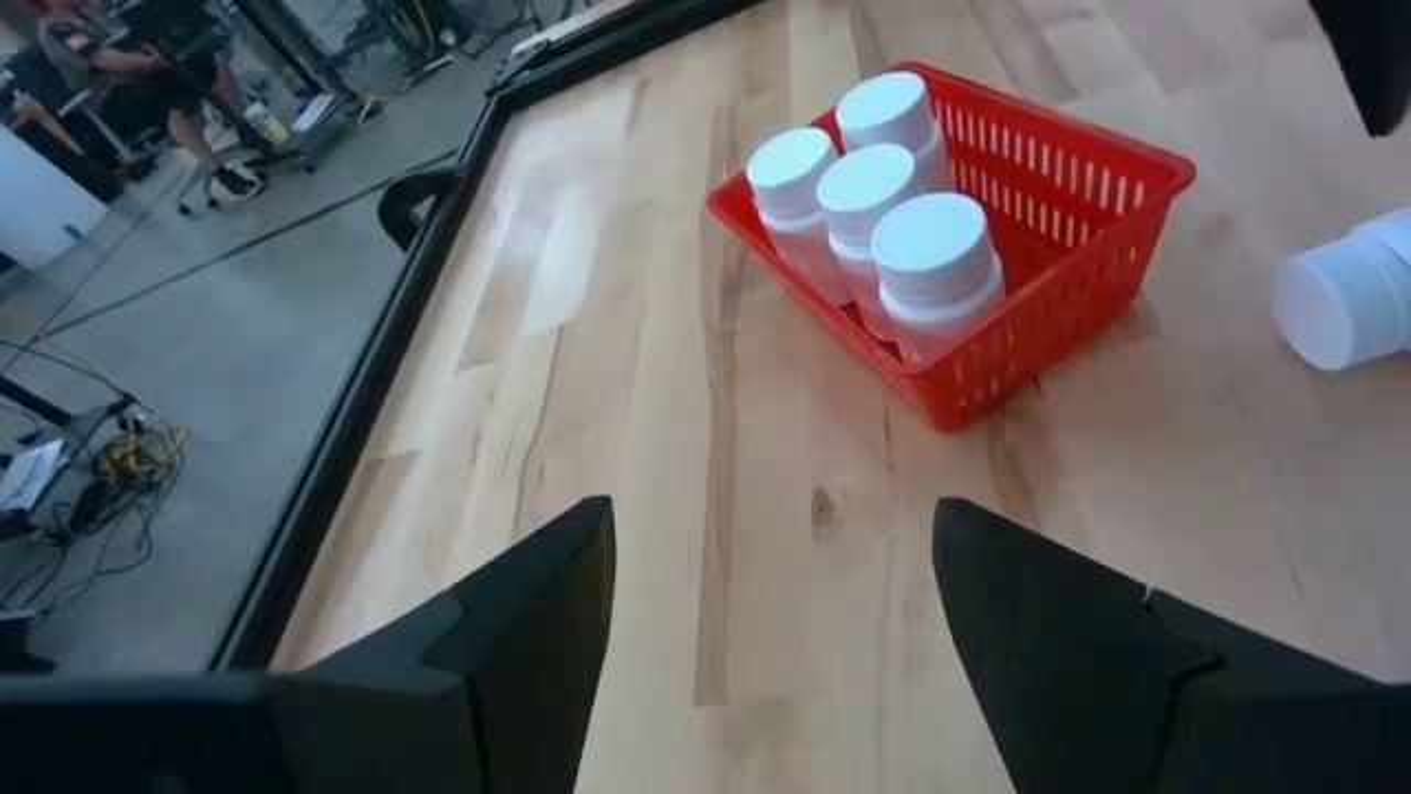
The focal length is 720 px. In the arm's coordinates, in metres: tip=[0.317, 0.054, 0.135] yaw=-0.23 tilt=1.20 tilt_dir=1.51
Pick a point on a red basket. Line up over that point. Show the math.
Red basket: pixel (1059, 221)
Going straight down, the gripper lands: below the image
Error right in the image ≈ 0.093 m
Error up in the image ≈ 0.181 m
Image right, in the arm's axes = (cos(yaw), sin(yaw)) = (cos(-0.23), sin(-0.23)) = (0.974, -0.228)
Image up, in the arm's axes = (-sin(yaw), cos(yaw)) = (0.228, 0.974)
Move = error right × image right + error up × image up = 0.093 × (0.974, -0.228) + 0.181 × (0.228, 0.974) = (0.132, 0.155) m
New position = tip + move = (0.317, 0.054) + (0.132, 0.155) = (0.449, 0.209) m
Distance to move = √(0.132² + 0.155²) = 0.204 m
Lined up before moving (within 0.02 m)? 0.204 ≥ 0.02, so no
